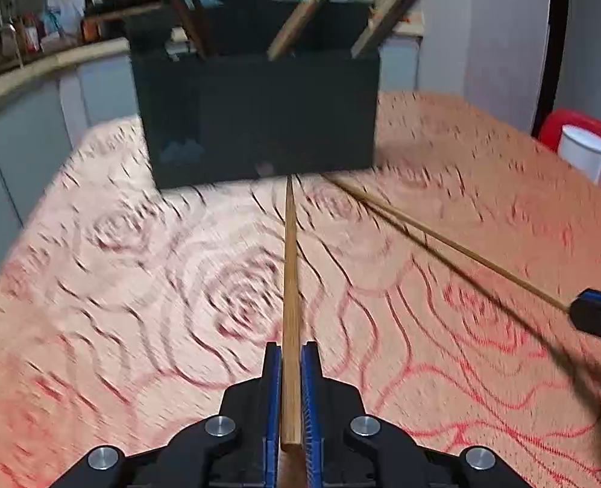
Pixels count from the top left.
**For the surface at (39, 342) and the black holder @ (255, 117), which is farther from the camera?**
black holder @ (255, 117)

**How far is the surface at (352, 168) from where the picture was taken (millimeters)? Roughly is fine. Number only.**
349

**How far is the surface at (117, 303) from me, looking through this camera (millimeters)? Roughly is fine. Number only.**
211

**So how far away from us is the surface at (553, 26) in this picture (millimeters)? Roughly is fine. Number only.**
1556

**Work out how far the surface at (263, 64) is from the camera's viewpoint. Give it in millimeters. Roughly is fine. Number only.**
271

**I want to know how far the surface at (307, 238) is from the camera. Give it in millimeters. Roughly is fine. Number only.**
265

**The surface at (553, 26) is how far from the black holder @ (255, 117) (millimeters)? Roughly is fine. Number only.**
2349

